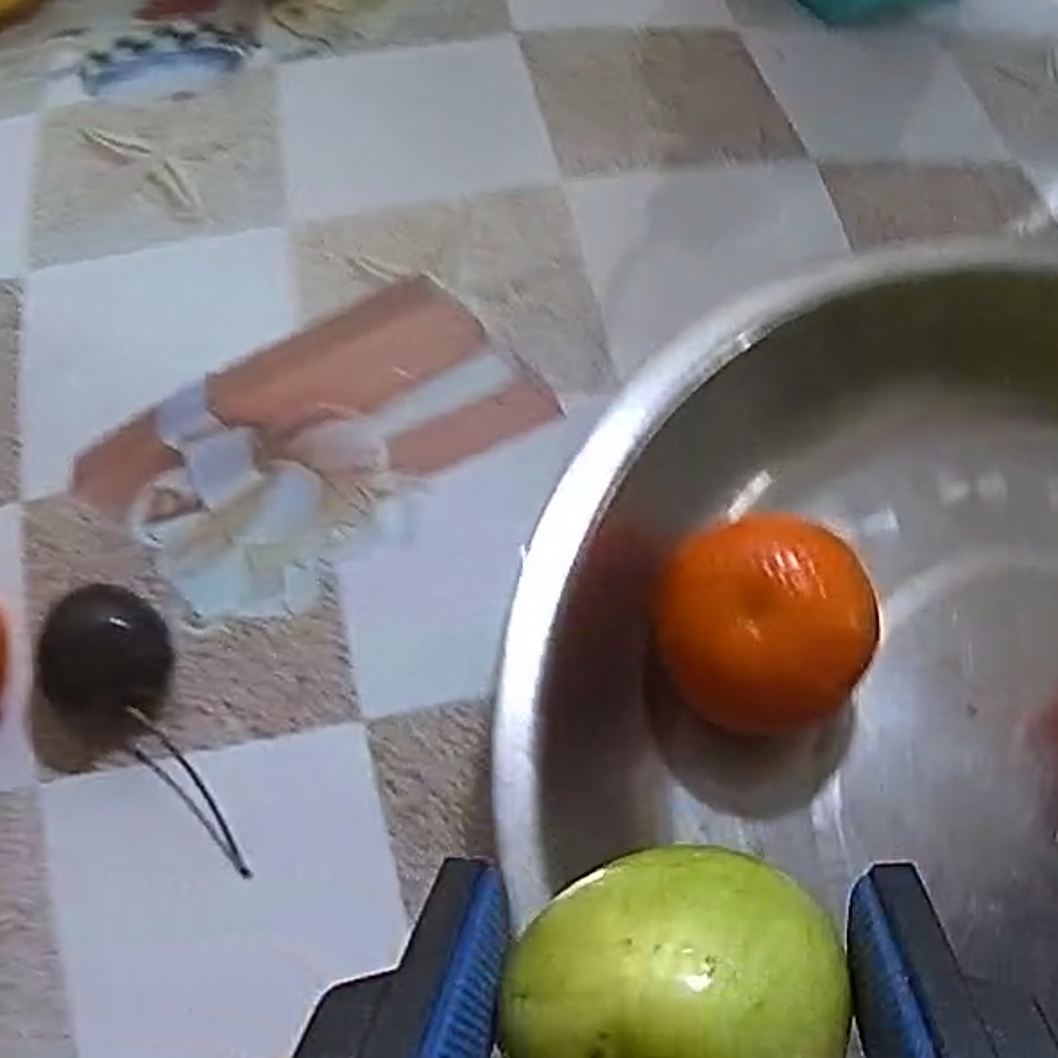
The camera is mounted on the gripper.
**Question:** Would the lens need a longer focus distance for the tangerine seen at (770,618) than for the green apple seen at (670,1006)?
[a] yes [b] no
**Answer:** [a] yes

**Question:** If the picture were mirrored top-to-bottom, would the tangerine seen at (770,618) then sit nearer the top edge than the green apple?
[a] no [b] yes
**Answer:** [a] no

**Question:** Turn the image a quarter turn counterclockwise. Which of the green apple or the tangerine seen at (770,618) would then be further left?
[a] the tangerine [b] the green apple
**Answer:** [a] the tangerine

